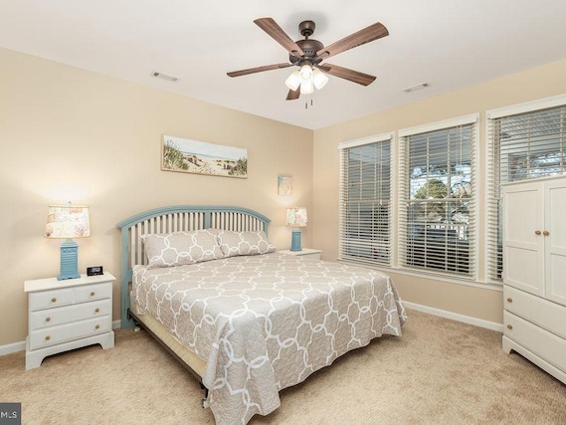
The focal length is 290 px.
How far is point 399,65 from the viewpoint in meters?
2.84

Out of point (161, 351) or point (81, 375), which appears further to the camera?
point (161, 351)

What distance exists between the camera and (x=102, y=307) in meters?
2.49

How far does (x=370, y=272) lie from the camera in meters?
2.79

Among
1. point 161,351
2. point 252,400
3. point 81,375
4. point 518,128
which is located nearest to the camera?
point 252,400

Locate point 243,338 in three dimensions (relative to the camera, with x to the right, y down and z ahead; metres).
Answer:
(-0.22, 0.70, 1.60)

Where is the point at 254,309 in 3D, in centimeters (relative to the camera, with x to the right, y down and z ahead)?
(-18, 58, 174)

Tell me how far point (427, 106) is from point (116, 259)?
13.2ft

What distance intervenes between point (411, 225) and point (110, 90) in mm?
3842

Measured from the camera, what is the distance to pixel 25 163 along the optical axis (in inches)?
98.9

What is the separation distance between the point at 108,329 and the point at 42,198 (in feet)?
4.42

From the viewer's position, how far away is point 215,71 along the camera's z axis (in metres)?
2.89

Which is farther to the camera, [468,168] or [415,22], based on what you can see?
[468,168]

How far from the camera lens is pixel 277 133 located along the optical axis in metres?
4.50

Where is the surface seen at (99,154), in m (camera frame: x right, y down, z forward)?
(-1.88, -0.59, 2.92)

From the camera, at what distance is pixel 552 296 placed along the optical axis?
2.24 metres

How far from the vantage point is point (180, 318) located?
1974 millimetres

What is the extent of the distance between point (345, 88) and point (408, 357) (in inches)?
110

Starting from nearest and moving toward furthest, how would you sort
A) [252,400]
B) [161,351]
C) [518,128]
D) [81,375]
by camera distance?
[252,400] → [81,375] → [161,351] → [518,128]

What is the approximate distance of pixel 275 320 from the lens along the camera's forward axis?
1.78 meters

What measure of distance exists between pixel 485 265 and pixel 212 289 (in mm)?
2928

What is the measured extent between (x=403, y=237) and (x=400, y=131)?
1.38 meters

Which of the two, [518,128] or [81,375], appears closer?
[81,375]
